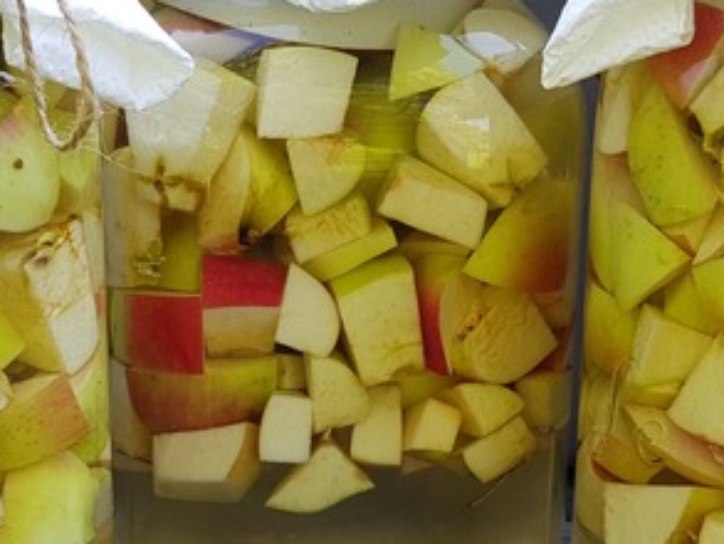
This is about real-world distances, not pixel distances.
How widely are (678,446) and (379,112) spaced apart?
0.19m

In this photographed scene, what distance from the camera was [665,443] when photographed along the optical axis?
2.00ft

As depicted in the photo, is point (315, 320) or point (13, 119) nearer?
point (13, 119)

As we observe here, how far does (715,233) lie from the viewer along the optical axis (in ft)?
1.89

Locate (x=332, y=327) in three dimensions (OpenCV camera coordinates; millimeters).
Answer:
(-13, 25, 665)

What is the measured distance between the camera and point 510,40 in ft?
2.22

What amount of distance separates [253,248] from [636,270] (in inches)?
6.6

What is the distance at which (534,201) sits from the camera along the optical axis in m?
0.68

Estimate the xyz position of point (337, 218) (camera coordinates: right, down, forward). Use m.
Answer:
(-0.01, -0.02, 0.65)

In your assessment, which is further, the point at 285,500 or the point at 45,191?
the point at 285,500

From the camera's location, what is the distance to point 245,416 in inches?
26.6

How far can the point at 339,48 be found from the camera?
25.5 inches

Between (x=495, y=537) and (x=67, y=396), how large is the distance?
25 centimetres

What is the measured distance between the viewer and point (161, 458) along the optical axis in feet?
2.26

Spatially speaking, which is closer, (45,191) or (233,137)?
(45,191)

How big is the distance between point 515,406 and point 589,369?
2.0 inches

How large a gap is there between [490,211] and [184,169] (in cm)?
14

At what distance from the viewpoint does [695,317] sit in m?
0.59

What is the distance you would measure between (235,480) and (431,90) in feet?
0.66

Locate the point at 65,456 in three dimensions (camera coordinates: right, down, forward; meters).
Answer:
(-0.12, 0.07, 0.57)

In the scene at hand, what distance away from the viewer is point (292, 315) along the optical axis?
661 millimetres
